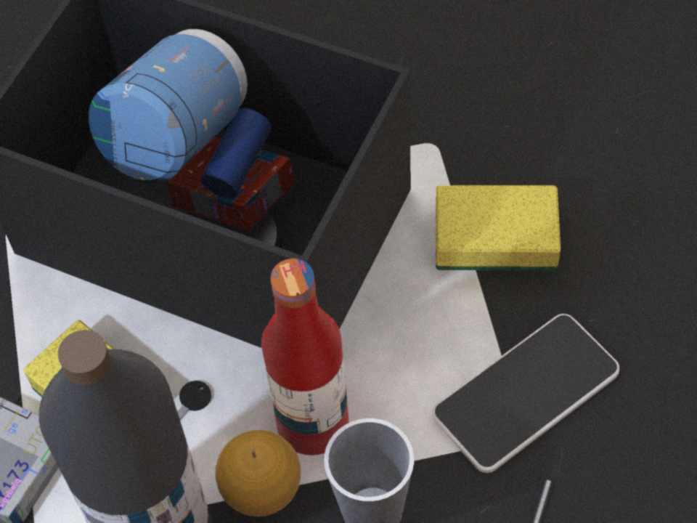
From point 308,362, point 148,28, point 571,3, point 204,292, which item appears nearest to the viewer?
point 308,362

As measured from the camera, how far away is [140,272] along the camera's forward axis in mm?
1221

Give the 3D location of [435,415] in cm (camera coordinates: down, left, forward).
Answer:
(12.6, -7.1, 119.4)

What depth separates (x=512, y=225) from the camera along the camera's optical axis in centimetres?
125.8

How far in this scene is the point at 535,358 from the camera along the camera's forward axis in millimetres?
1217

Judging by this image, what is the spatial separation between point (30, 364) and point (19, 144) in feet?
0.614

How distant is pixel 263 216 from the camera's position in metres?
1.252

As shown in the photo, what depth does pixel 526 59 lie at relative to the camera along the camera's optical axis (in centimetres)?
139.7

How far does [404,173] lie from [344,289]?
129 mm

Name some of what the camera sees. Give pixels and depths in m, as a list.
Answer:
- bottle (303, 362): 1.062 m
- cylinder (236, 153): 1.214 m

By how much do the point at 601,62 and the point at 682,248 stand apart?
218 mm

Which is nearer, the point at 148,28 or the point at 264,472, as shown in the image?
the point at 264,472

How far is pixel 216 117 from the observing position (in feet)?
3.904

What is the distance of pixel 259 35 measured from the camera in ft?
3.996

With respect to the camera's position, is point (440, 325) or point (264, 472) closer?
point (264, 472)

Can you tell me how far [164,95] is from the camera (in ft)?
3.743

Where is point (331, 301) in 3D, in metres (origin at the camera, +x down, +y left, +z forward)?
(0.033, 0.014, 1.193)

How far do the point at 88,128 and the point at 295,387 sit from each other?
0.392 meters
